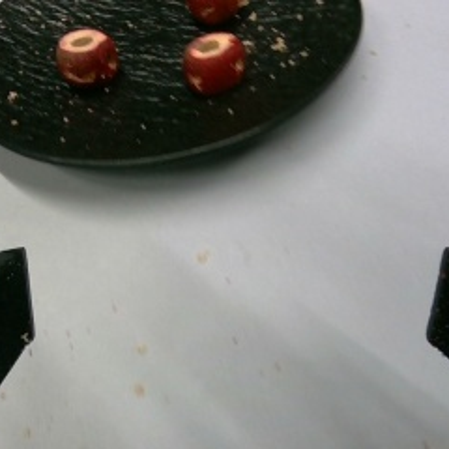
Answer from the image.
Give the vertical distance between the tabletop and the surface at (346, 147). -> 0.0 inches
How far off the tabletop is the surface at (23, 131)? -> 0.8 inches
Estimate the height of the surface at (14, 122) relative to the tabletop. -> 0.8 inches
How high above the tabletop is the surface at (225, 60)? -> 1.0 inches
